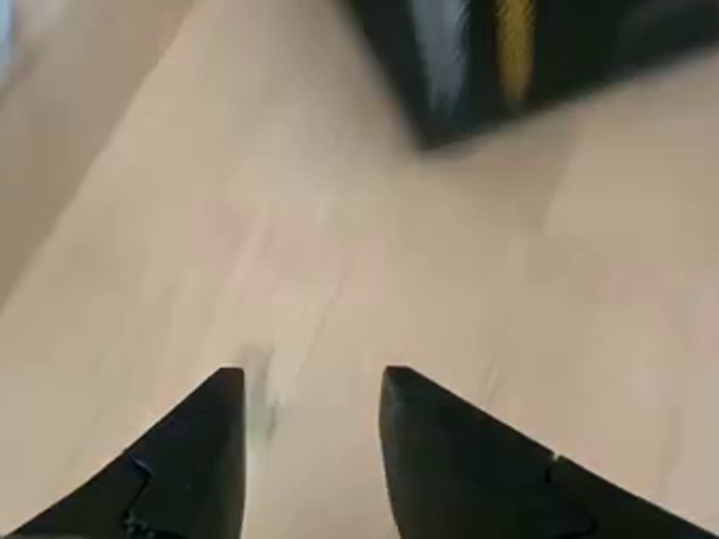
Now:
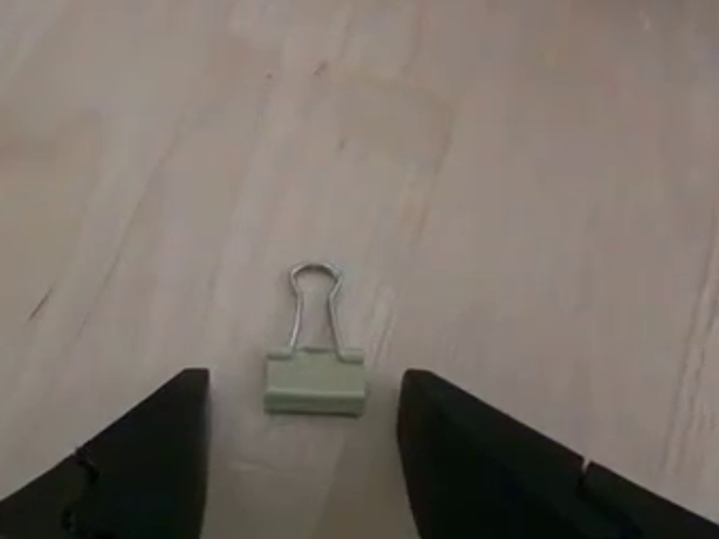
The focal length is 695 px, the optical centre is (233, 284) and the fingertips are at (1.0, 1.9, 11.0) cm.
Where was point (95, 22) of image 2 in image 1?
[146, 190]
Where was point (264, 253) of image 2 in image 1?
[225, 351]
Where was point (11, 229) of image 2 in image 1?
[85, 321]
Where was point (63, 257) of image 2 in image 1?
[112, 342]
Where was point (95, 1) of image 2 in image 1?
[147, 175]
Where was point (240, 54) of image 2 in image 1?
[228, 217]
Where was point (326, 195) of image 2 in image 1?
[265, 315]
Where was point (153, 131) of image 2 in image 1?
[171, 265]
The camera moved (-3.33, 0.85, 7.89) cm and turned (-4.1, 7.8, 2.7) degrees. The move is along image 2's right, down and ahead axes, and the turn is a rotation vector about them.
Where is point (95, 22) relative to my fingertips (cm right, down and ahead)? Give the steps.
Match in image 1: (146, 190)
Lens distortion: small
Without the rotation = (146, 190) rotated by (4.1, -7.8, -2.7) degrees = (40, 142)
Shift in y = 142 − 22 = 120 px
Pixels from centre = 142 − 284 = -142 px
Depth = (focal length × move down − pixels from centre × move ahead) ÷ shift = (695 × 0.85 − (-142) × 7.89) ÷ 120 = (590.75 − (-1120.38)) ÷ 120 = 1711.13 ÷ 120 = 14.3 cm
Right of the camera = (x − centre x) × depth ÷ focal length = (95 − 233) × 14.3 ÷ 695 = -2.8 cm
Down from the camera = (y − centre y) × depth ÷ focal length = (22 − 284) × 14.3 ÷ 695 = -5.4 cm
From the fingertips = (right, down, depth) − fingertips = (-2.8, -5.4, 14.3) − (1.0, 1.9, 11.0) = (-3.8, -7.3, 3.3) cm
Between the fingers? no
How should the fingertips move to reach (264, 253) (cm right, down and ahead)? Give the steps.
Match in image 1: (225, 351)
Lens distortion: small
Without the rotation = (225, 351) rotated by (4.1, -7.8, -2.7) degrees = (132, 304)
Shift in x = 132 − 264 = -132 px
Pixels from centre = 132 − 233 = -101 px
Depth = (focal length × move right − pixels from centre × move ahead) ÷ shift = (695 × (-3.33) − (-101) × 7.89) ÷ (-132) = (-2314.35 − (-796.89)) ÷ (-132) = -1517.46 ÷ (-132) = 11.5 cm
Right of the camera = (x − centre x) × depth ÷ focal length = (264 − 233) × 11.5 ÷ 695 = 0.5 cm
Down from the camera = (y − centre y) × depth ÷ focal length = (253 − 284) × 11.5 ÷ 695 = -0.5 cm
From the fingertips = (right, down, depth) − fingertips = (0.5, -0.5, 11.5) − (1.0, 1.9, 11.0) = (-0.5, -2.4, 0.5) cm
Between the fingers? no
